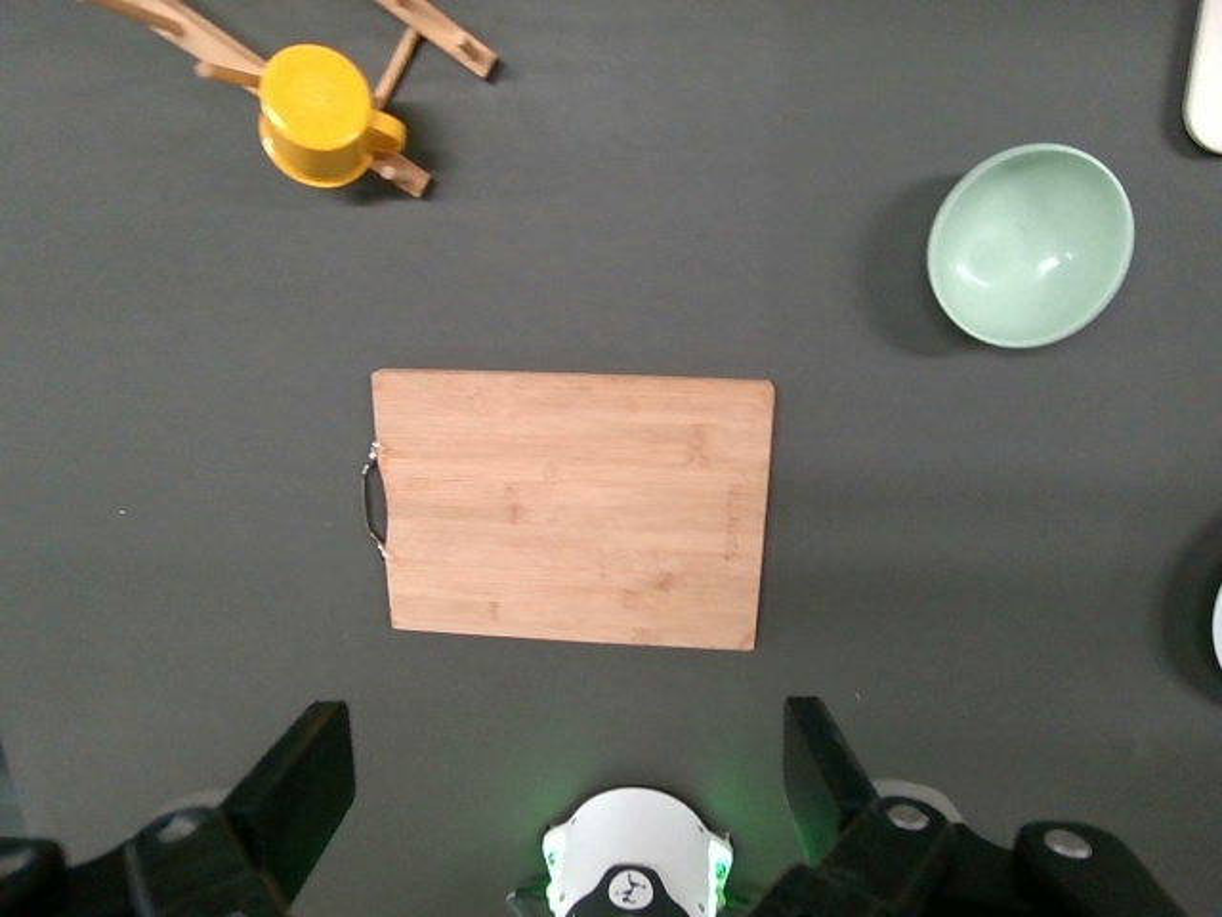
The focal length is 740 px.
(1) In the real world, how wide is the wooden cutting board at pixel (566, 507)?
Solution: I'd estimate 32.8 cm.
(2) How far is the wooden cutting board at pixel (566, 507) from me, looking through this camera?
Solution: It's 63.5 cm away.
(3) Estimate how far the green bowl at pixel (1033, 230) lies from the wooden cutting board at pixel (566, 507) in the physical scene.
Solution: That's roughly 42.0 cm.
